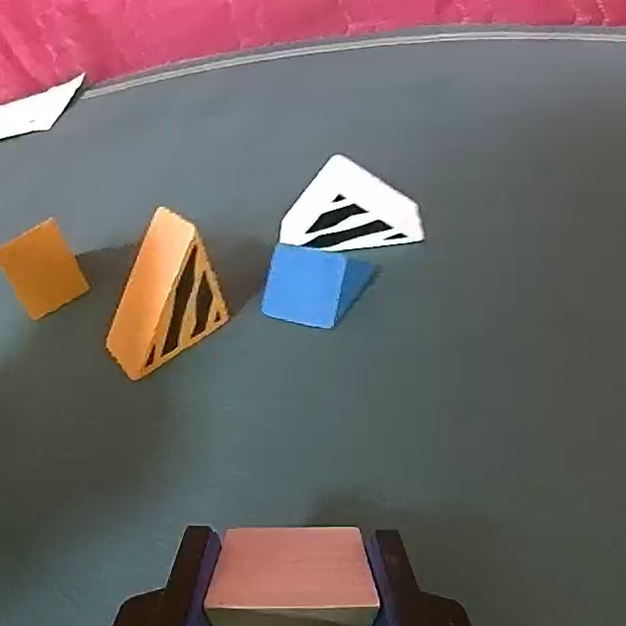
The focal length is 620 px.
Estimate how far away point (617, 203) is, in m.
0.231
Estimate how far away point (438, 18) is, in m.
0.443
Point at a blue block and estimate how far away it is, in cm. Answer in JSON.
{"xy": [311, 289], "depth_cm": 21.1}
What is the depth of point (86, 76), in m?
0.540
